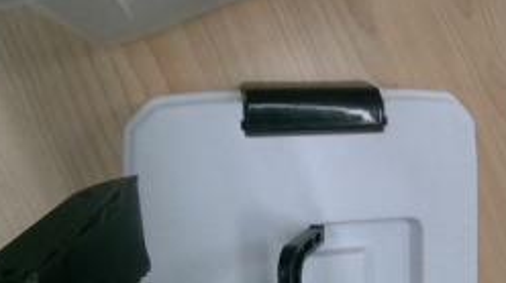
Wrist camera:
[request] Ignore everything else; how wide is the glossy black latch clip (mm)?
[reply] ~24 mm.
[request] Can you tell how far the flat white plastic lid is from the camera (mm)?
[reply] ~216 mm.
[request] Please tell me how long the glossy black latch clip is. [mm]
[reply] ~68 mm.
